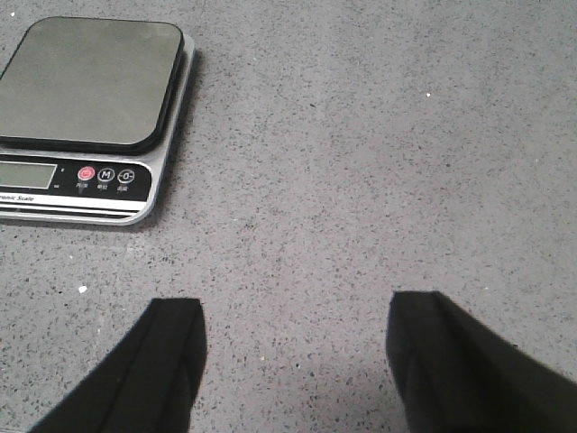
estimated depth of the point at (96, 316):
29 centimeters
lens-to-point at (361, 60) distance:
43 centimeters
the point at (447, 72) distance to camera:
42 centimeters
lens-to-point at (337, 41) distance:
44 centimeters
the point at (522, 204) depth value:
34 centimeters
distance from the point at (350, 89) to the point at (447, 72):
10 centimeters
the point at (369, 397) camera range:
27 centimeters
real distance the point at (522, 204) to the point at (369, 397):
19 centimeters
